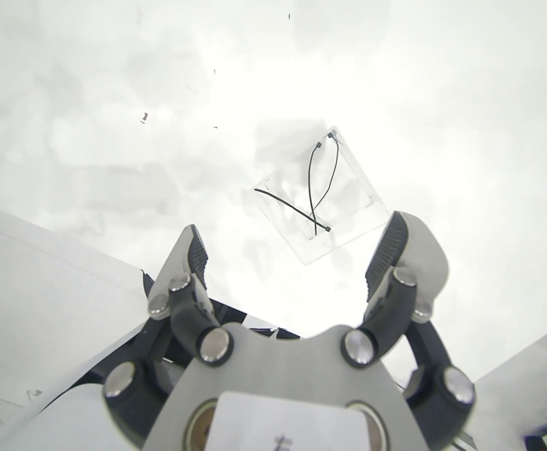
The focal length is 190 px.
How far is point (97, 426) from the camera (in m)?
0.26
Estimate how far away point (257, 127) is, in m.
0.19
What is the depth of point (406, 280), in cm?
7.0
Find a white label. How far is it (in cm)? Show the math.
Position in the image: (245, 422)
Opposite edges: (213, 421), (366, 421)
Span in pixels = 366 − 213 = 153 px
Real span ≈ 3.7 cm
Depth = focal length × real span / span in pixels = 190 × 3.7 / 153 = 4.6 cm
